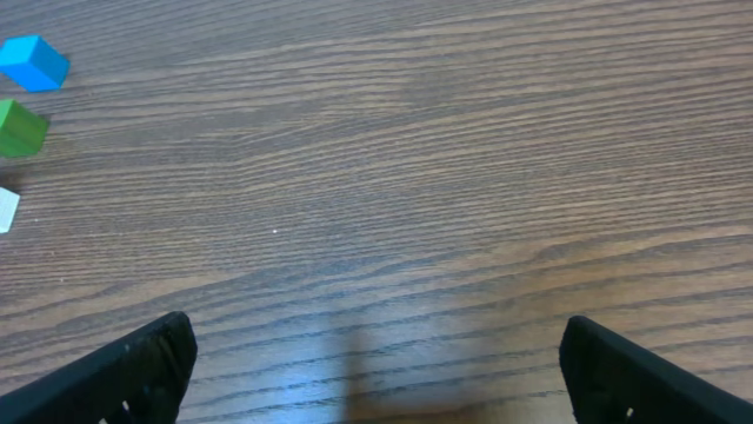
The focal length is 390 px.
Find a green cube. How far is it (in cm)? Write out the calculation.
Location: (21, 125)
Edges: (24, 107), (24, 154)
Size in the image = 154 - 107 = 47 px
Real size ≈ 3.1 cm
Distance = focal length × real size / size in the image = 390 × 3.1 / 47 = 25.7 cm
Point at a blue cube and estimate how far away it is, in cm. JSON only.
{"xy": [32, 64], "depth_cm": 27.3}
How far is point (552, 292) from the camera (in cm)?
18.2
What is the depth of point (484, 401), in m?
0.17
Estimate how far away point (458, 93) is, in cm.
23.6
